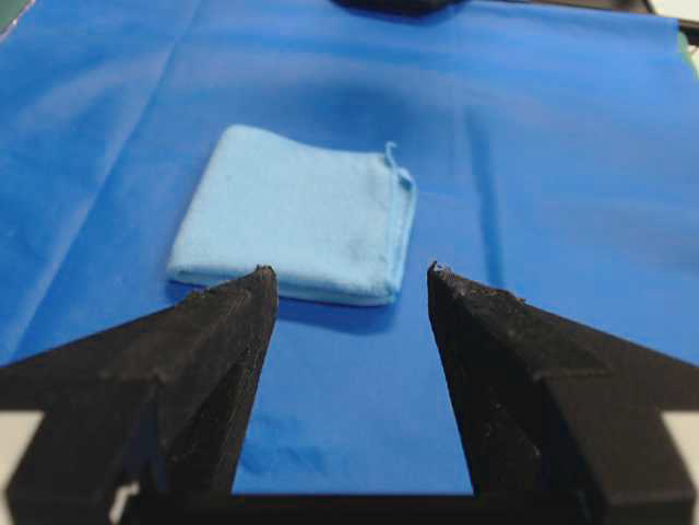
| distant one of the point at (638, 340), the point at (696, 209) | the point at (696, 209) |
| measured depth of the towel at pixel (295, 214) | 48.1 cm |
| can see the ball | false |
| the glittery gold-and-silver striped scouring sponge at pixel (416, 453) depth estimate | not in frame |
